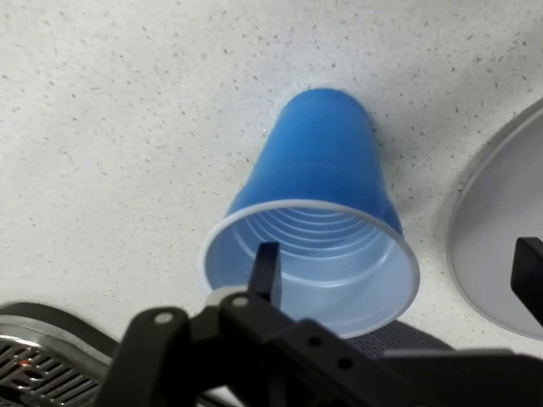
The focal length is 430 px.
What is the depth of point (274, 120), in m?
0.267
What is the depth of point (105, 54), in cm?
24.8
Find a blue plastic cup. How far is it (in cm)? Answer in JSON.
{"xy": [313, 205], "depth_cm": 15.2}
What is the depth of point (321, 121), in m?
0.214
